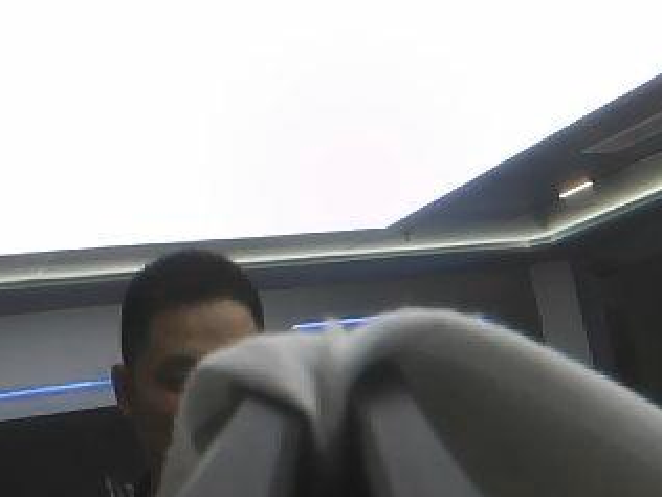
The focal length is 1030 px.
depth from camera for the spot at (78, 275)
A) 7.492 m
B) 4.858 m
B
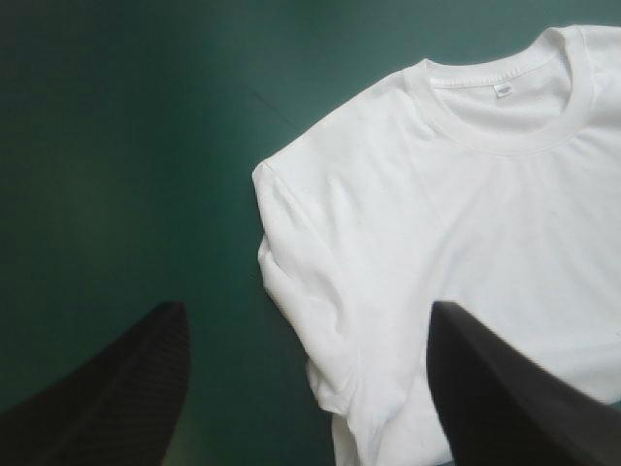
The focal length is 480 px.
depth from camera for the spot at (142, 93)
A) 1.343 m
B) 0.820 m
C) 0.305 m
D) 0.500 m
D
